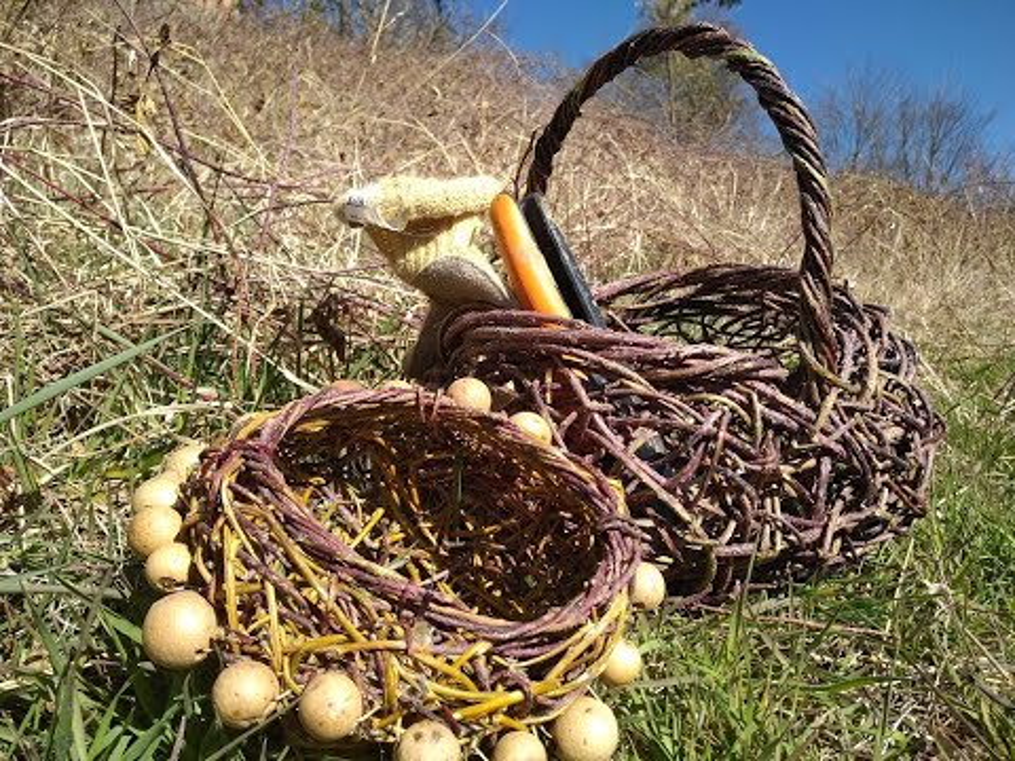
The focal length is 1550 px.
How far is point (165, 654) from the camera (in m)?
0.693
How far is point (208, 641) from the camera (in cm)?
69.8
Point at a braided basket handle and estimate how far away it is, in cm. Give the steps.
Position in the image: (789, 134)
Edges: (624, 41), (836, 383)
Apparent span = sqrt((836 - 624)^2 + (383 - 41)^2) = 402 px
Physical span: about 25.0 cm
Distance from the camera = focal length * physical span / apparent span = 1550 * 25.0 / 402 = 96.4 cm
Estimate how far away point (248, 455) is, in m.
0.751
